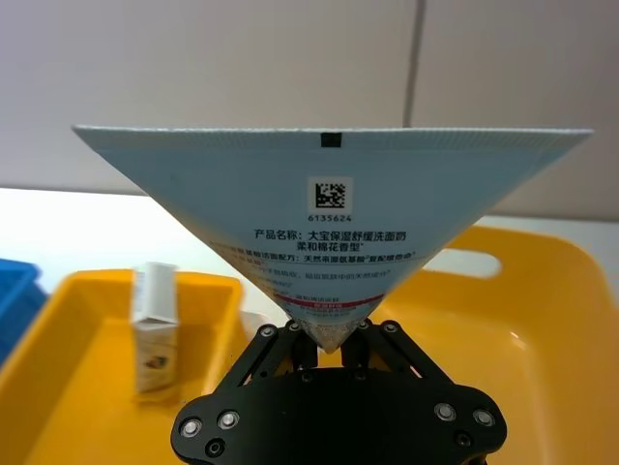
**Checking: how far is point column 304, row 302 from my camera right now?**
About 10.7 cm.

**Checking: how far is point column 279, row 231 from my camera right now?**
About 8.5 cm.

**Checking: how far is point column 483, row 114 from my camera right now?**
About 40.8 cm.

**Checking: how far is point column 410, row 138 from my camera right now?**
About 6.8 cm.

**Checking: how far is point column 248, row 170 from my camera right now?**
About 7.5 cm.

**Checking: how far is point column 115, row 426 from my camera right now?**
About 33.0 cm.

